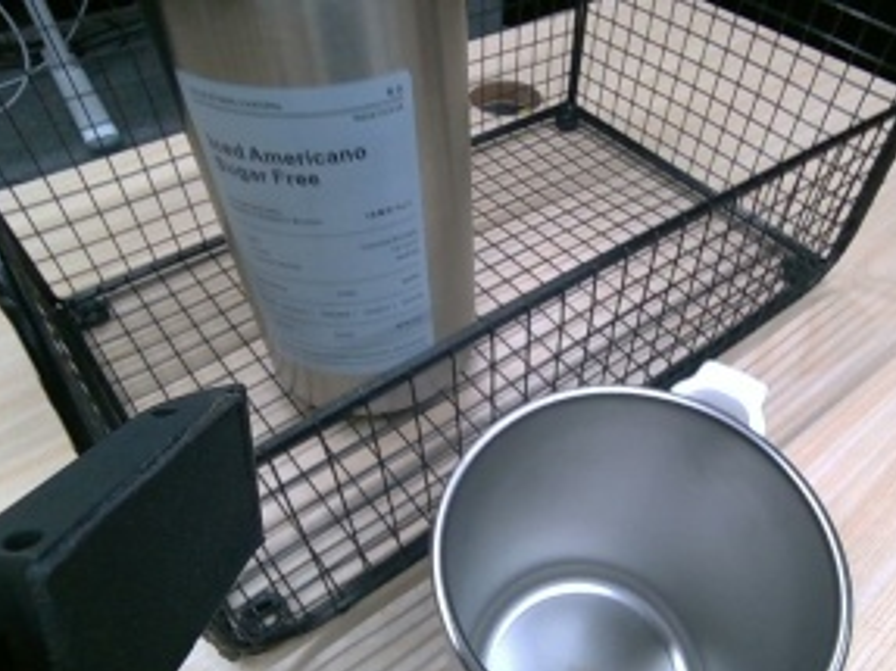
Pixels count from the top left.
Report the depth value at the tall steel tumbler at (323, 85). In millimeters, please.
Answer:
165
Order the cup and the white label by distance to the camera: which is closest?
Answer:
white label
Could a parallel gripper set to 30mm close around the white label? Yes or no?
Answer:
no
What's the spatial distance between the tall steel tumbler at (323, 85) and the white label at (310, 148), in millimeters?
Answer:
18
